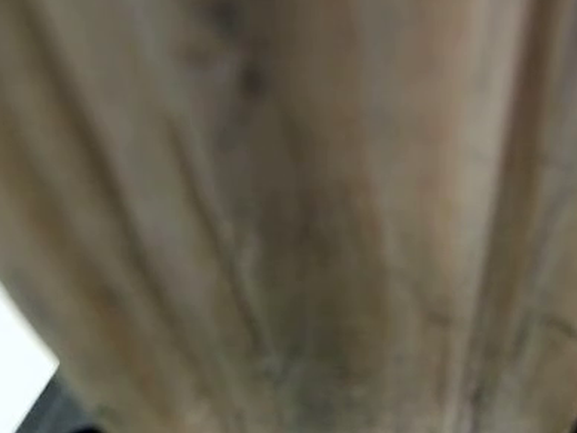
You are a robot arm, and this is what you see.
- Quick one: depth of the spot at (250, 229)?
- 51mm.
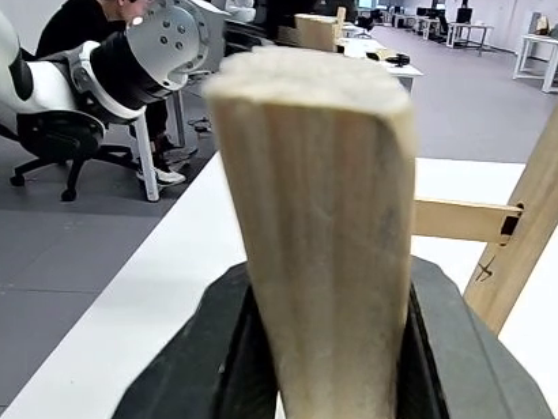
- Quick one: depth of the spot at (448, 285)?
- 70mm.
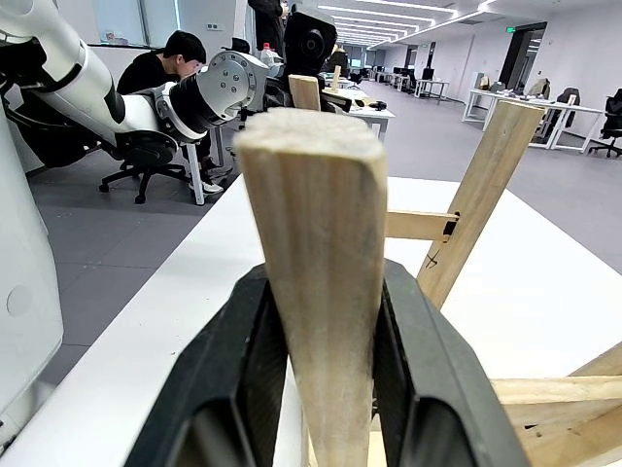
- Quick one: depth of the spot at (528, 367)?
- 304mm.
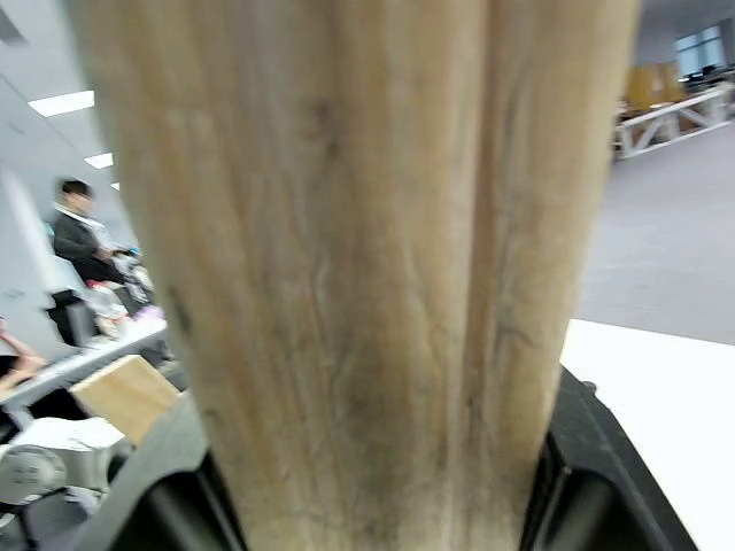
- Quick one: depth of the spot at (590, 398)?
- 64mm.
